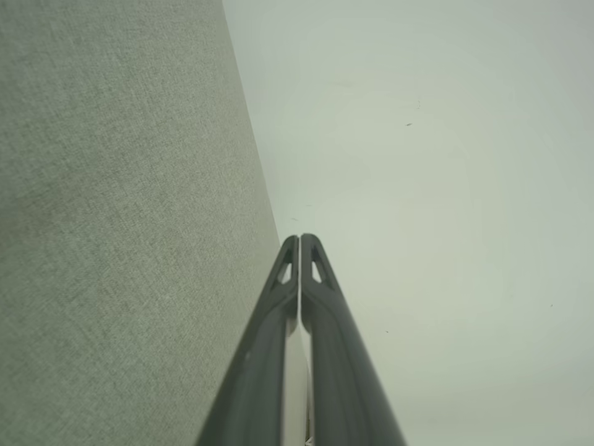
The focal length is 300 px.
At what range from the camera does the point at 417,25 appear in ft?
1.612

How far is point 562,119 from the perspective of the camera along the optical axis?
1.583ft

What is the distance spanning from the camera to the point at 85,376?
0.471 ft

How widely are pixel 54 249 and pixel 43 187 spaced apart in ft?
0.095

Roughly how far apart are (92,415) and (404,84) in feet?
1.864

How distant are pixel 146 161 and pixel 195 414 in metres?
0.193

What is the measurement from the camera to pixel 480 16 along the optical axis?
470 millimetres

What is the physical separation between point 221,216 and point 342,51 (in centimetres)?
38.1

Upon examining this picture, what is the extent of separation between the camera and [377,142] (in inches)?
21.21

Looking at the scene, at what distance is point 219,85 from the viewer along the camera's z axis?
35.5 centimetres

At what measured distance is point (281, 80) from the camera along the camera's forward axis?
1.783 ft

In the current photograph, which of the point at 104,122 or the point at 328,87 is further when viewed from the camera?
the point at 328,87

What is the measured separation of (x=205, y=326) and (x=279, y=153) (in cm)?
40.1

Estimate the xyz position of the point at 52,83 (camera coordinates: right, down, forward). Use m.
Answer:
(-0.119, -0.068, 0.144)

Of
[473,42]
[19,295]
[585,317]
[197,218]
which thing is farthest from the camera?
[585,317]

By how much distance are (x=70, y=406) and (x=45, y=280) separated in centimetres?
6.2

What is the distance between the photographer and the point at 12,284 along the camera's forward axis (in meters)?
0.120

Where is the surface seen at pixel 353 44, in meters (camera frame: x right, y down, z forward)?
(0.095, -0.297, 0.511)

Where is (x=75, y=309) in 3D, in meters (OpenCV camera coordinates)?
(-0.109, 0.043, 0.144)

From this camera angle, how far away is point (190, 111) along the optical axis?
275mm

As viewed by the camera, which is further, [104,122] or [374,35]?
[374,35]

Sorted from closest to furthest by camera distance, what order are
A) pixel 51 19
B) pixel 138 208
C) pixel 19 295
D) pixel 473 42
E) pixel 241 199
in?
pixel 19 295, pixel 51 19, pixel 138 208, pixel 241 199, pixel 473 42

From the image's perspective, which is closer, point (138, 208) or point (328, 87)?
point (138, 208)
